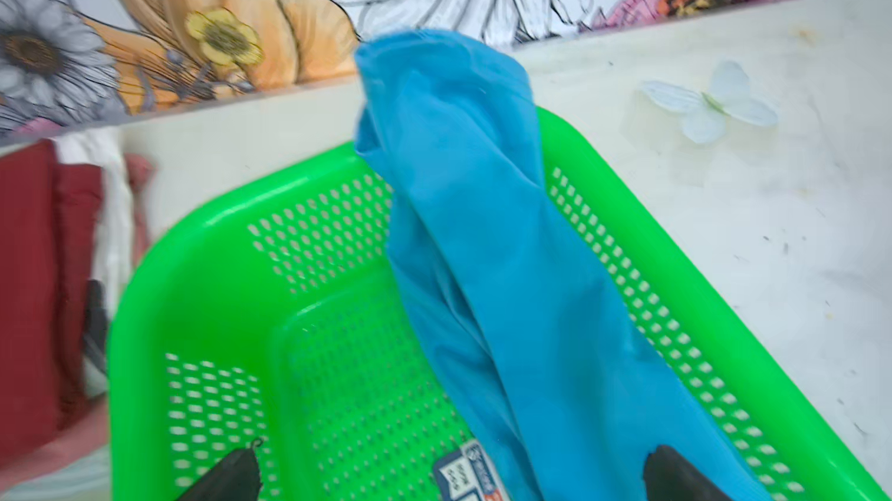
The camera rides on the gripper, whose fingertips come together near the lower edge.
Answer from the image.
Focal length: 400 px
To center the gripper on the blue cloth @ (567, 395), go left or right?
Right.
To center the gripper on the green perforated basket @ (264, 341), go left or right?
Left.
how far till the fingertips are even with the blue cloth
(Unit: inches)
3.7 inches.
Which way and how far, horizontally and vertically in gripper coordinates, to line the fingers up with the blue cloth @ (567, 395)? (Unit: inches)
Right 2.5 inches and down 2.9 inches.
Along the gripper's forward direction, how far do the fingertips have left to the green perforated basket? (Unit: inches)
6.3 inches.
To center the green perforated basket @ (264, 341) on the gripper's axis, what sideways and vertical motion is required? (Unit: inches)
Left 5.1 inches and down 3.6 inches.
